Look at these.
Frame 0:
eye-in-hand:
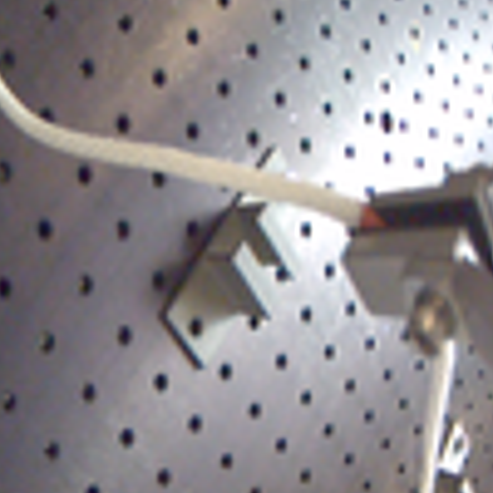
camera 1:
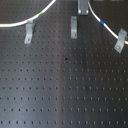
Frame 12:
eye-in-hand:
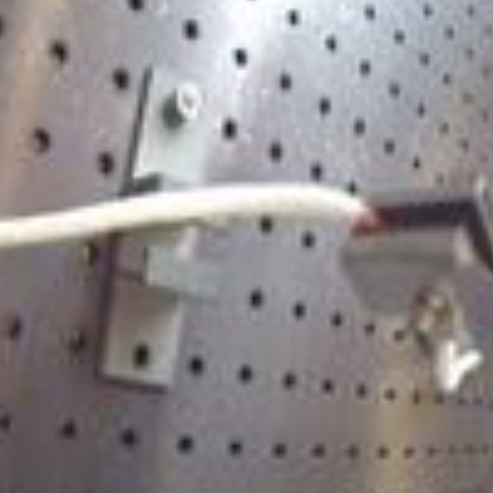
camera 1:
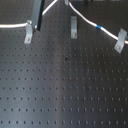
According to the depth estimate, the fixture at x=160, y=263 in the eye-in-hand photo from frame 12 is 16.1 cm from the camera.
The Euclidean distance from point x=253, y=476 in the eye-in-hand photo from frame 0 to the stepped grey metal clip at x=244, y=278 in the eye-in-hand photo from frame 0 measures 8.7 cm.
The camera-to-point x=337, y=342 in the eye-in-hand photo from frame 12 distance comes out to 24.5 cm.
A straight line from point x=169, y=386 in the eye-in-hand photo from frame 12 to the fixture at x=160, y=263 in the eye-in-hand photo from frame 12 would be 5.0 cm long.
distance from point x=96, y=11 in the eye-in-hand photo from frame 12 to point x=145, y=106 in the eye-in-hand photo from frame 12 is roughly 3.2 cm
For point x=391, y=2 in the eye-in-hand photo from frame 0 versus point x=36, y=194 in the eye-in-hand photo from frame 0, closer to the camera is point x=36, y=194 in the eye-in-hand photo from frame 0.
